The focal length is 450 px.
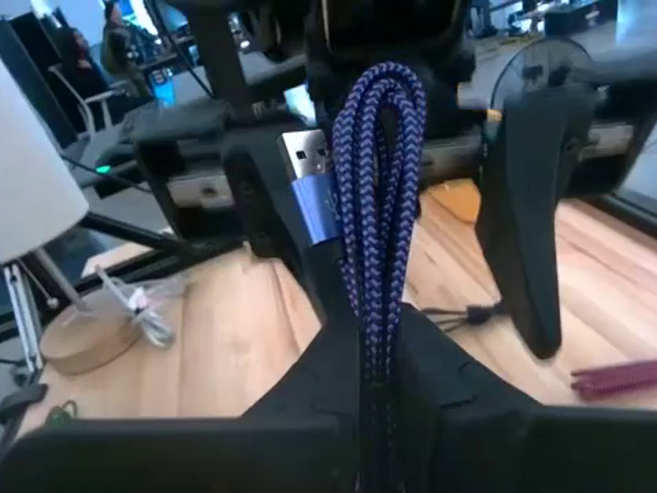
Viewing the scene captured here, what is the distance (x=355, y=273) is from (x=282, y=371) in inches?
14.86

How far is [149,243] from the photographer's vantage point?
2.181ft

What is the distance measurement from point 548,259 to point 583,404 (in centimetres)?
28.5

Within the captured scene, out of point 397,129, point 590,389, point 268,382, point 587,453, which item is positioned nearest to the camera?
point 587,453

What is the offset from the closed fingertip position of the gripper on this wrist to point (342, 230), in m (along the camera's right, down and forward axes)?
(-0.006, -0.023, 0.002)

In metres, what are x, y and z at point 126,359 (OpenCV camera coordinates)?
(-0.250, 0.140, 0.548)

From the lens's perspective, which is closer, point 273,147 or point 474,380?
point 474,380

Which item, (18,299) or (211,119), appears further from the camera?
(18,299)

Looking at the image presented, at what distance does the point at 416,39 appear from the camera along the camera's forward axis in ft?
0.52

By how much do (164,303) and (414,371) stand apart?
1.959 feet

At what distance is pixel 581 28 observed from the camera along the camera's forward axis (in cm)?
371.1

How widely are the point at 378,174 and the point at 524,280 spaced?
1.91 inches

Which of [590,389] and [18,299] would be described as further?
[18,299]

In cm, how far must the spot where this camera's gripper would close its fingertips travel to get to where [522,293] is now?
4.2

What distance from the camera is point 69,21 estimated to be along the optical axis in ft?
11.85

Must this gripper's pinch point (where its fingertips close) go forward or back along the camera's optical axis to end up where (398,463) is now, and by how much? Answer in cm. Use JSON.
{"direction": "back", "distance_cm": 2.4}

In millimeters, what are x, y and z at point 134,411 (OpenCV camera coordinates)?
(-205, 175, 468)

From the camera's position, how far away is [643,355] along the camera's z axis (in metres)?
0.36

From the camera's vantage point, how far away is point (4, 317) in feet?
2.27

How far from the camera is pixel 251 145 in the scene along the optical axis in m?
0.14

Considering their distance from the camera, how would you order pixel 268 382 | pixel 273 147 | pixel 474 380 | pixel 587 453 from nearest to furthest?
pixel 587 453 < pixel 474 380 < pixel 273 147 < pixel 268 382

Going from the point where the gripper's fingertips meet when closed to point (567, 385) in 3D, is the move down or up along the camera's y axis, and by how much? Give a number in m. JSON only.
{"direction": "down", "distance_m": 0.092}

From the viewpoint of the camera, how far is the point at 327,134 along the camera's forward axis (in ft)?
0.49

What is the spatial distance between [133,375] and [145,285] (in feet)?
0.52

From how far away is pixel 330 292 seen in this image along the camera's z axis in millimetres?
120

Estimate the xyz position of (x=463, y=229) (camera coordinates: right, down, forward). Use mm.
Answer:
(172, -22, 570)

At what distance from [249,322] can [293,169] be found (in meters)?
0.43
